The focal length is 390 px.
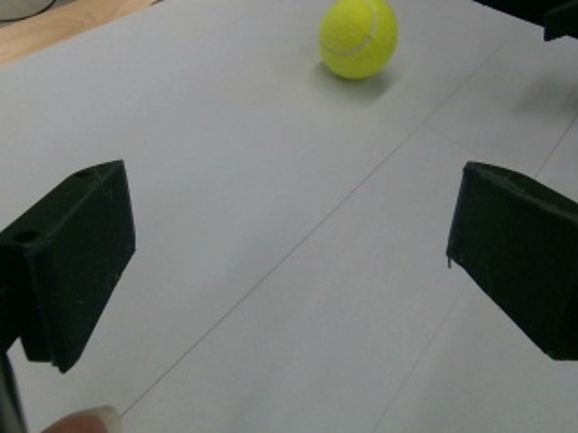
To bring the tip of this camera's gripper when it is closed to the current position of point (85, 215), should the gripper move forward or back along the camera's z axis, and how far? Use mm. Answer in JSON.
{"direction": "back", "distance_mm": 31}

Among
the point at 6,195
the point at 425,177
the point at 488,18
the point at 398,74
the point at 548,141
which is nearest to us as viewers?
the point at 6,195

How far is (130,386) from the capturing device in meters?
0.18

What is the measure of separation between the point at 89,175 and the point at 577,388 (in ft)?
0.83

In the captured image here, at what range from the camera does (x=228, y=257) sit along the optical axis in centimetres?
23.4

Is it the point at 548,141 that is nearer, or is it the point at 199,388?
the point at 199,388

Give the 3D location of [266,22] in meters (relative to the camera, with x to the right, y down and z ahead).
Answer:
(-0.024, -0.201, 0.404)

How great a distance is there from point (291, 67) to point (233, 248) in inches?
7.87

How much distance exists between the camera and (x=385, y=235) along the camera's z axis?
258 millimetres

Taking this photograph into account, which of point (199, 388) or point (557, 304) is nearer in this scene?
point (557, 304)

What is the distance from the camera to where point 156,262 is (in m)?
0.23

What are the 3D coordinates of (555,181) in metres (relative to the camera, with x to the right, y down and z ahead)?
(0.201, -0.027, 0.307)

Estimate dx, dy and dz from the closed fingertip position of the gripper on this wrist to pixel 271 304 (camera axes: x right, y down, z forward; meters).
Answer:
(-0.009, 0.054, 0.111)

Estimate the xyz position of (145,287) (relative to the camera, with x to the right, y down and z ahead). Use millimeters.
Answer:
(-81, 40, 215)

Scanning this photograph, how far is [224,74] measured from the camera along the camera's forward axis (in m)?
0.34

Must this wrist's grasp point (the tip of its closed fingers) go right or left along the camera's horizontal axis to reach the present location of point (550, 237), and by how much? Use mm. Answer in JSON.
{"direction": "right", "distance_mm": 49}

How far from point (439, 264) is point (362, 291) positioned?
5.6cm

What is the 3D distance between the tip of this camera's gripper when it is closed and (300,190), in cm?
16.5

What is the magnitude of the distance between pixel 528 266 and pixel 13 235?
0.10m

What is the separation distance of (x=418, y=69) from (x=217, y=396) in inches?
13.20

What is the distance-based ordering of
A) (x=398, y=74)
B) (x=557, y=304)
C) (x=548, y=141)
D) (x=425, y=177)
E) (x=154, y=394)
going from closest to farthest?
(x=557, y=304) → (x=154, y=394) → (x=425, y=177) → (x=548, y=141) → (x=398, y=74)

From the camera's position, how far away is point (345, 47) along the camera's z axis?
1.031 ft

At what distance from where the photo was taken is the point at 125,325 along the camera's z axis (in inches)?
7.92

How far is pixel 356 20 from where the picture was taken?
306 mm

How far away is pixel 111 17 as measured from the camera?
43.0cm

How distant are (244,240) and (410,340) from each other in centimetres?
11.0

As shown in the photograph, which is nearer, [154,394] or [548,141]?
[154,394]
